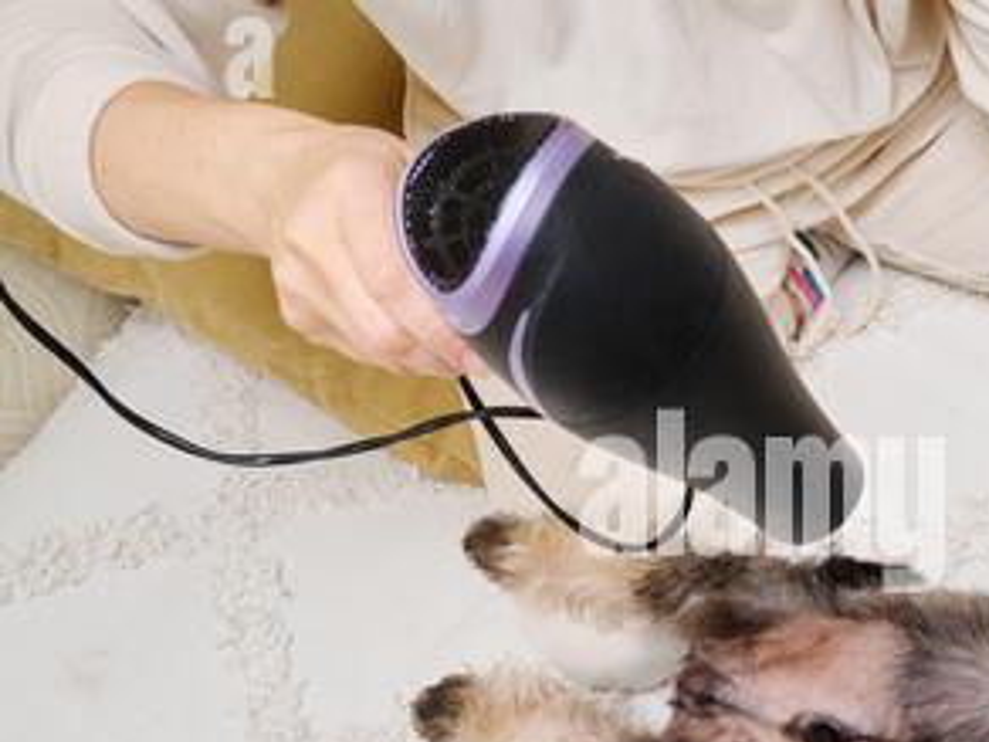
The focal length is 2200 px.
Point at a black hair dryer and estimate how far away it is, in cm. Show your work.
Pixel: (621, 316)
Edges: (425, 147), (845, 516)
Apparent size = √((845 − 425)² + (516 − 147)²) = 559 px
Physical size ≈ 20.0 cm
Distance = focal length × physical size ÷ apparent size = 2200 × 20.0 ÷ 559 = 78.7 cm
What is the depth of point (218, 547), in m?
1.170
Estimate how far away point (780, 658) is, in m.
1.058
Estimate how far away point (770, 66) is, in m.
1.064
